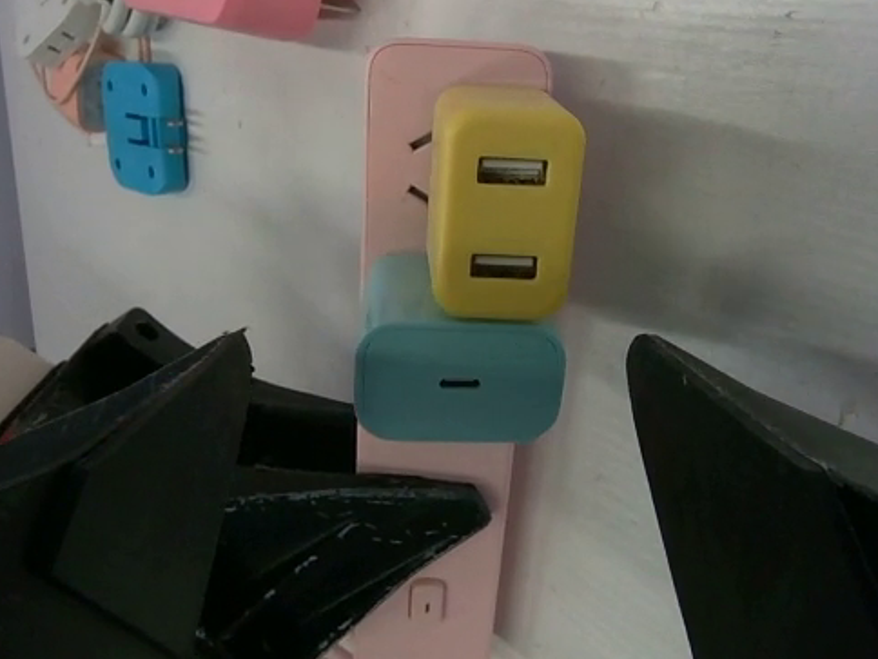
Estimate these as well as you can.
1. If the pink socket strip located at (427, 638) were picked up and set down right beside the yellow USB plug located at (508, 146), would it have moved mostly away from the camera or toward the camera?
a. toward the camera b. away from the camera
a
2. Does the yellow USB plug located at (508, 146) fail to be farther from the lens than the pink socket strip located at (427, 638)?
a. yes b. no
a
